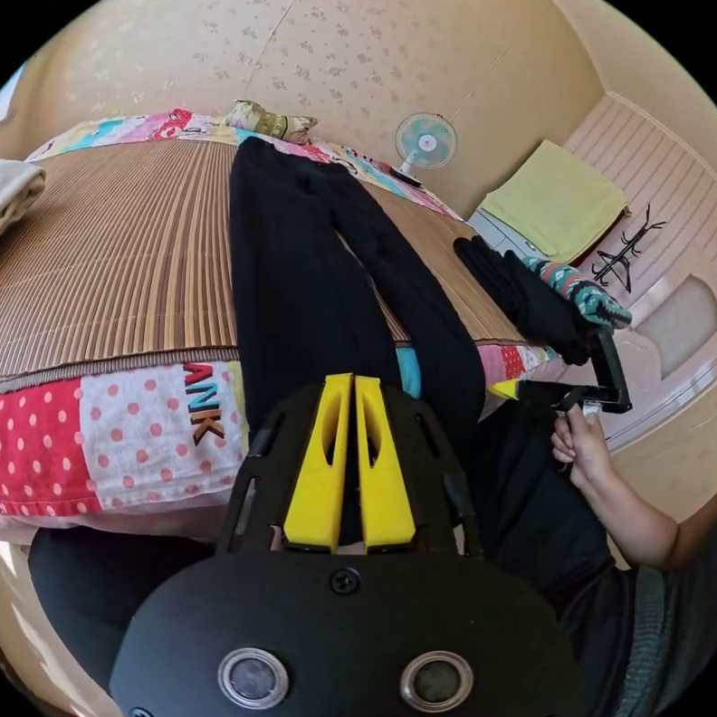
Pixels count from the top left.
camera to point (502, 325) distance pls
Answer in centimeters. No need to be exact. 52 centimeters.
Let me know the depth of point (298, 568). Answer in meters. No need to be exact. That's 0.04 meters.
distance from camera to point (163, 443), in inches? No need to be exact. Somewhere near 5 inches.
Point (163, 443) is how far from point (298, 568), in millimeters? I get 148 millimeters.
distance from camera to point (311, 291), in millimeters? Depth: 254 millimeters.
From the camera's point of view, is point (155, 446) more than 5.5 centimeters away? Yes
